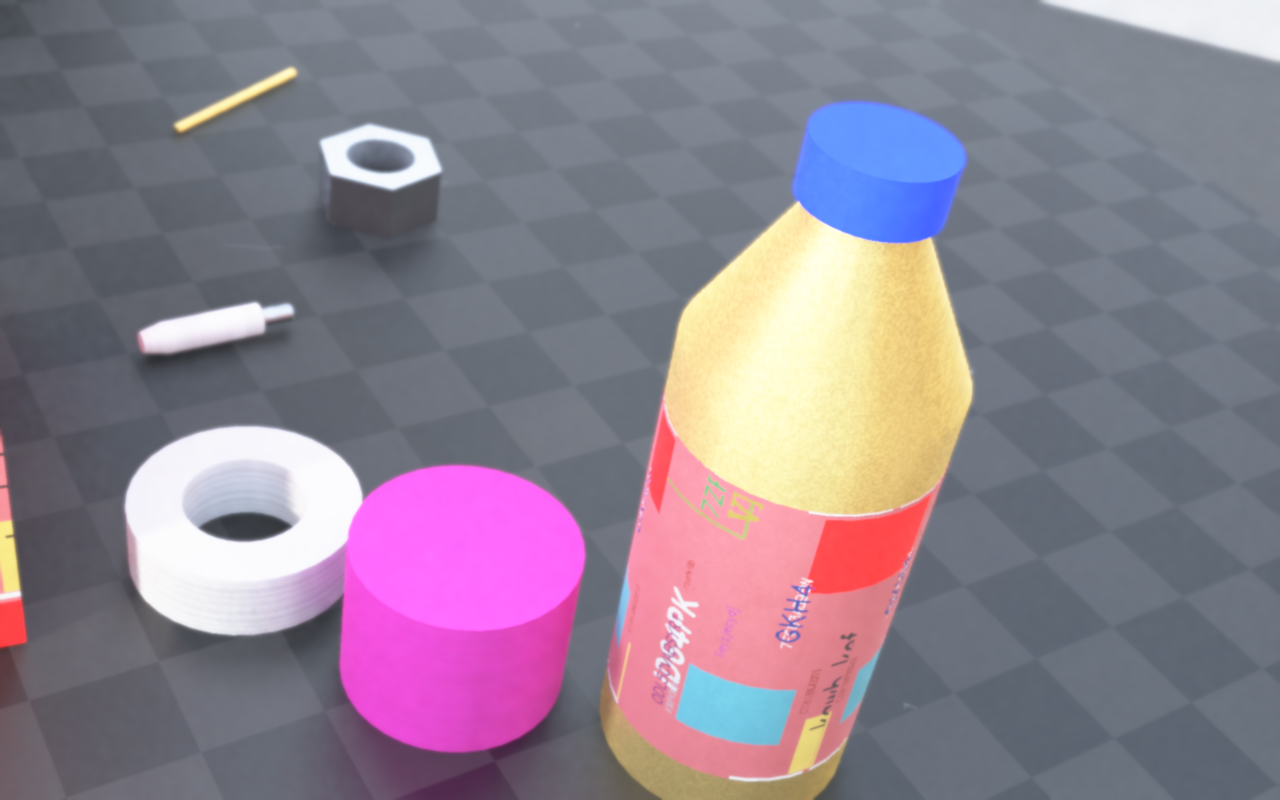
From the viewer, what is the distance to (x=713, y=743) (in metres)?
0.351

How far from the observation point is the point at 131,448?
43.5 centimetres

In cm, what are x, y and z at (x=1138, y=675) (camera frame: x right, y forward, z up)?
(13.8, 42.7, -7.6)

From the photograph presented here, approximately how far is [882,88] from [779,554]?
432 millimetres

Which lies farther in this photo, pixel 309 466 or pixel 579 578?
pixel 309 466

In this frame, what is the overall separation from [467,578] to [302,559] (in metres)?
0.053

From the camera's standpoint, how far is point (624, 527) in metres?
0.441

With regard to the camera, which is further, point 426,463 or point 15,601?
point 426,463

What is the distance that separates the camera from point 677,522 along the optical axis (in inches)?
12.83

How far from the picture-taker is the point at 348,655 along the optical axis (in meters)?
0.370

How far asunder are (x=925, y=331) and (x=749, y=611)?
0.071 metres

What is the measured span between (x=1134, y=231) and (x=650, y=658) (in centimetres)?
36.8

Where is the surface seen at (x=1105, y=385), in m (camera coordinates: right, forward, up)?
(0.162, 0.538, 0.005)

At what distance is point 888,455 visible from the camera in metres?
0.300

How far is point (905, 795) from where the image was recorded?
380mm

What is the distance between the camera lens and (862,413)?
296 mm

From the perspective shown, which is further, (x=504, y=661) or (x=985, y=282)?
(x=985, y=282)
